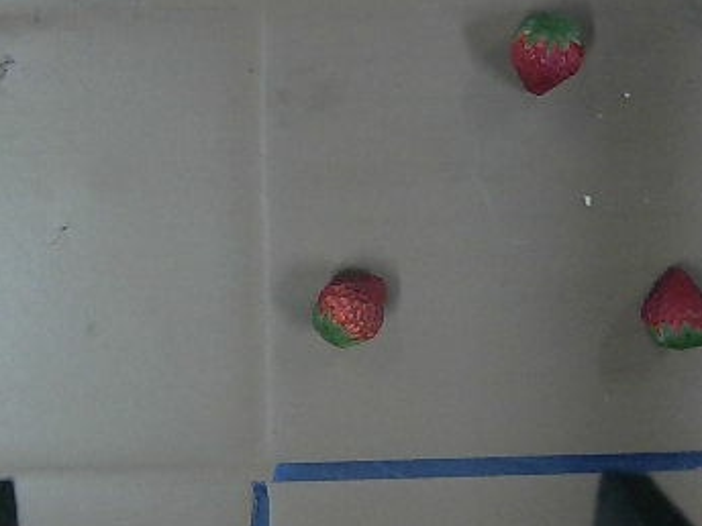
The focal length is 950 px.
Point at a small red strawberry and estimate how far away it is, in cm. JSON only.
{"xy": [352, 300], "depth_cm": 41.9}
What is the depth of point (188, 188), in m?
0.439
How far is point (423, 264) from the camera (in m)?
0.444
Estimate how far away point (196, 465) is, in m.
0.459
